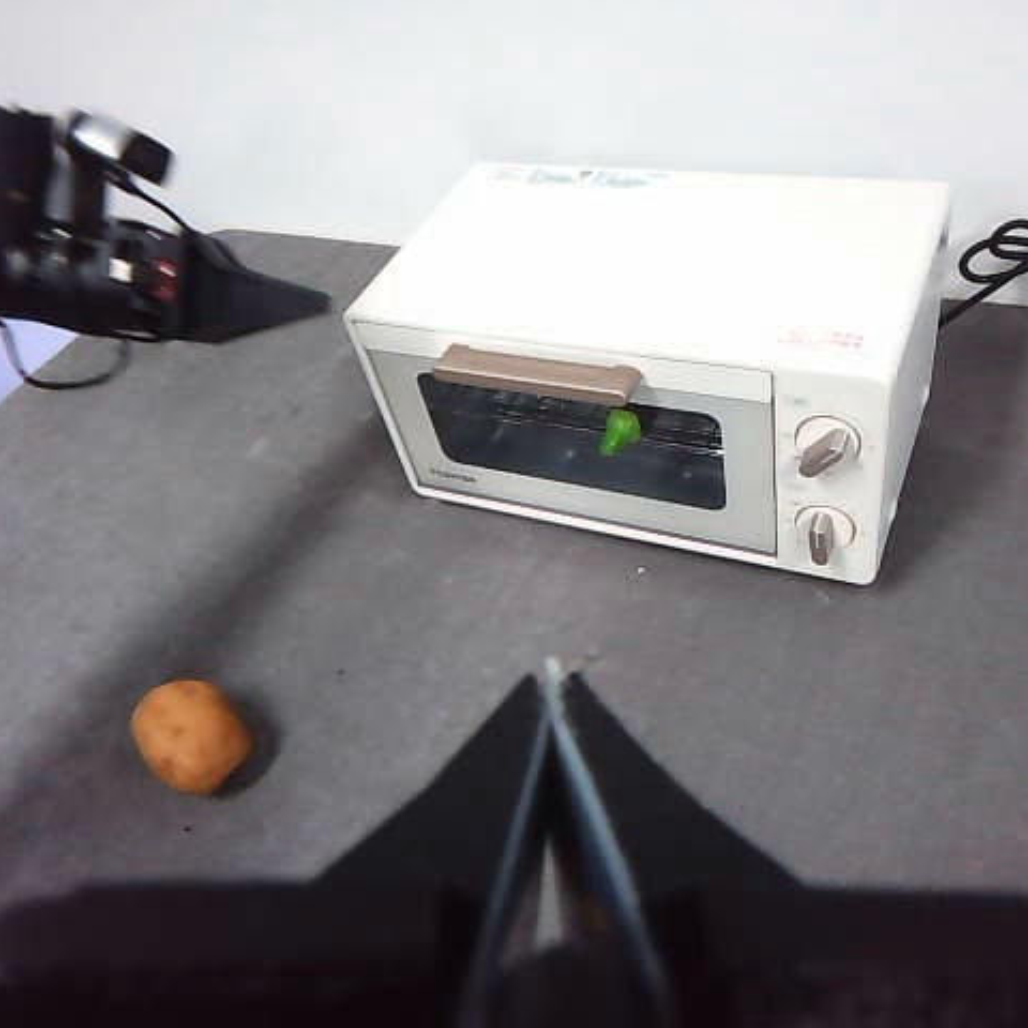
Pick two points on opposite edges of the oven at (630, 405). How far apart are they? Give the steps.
Physical span: about 26.6 cm
Edges: (614, 533), (661, 172)
Span in the image = sqrt((661 - 614)^2 + (533 - 172)^2) = 364 px
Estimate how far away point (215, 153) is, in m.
1.129
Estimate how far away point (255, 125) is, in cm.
107.4
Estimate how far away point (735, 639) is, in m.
0.665
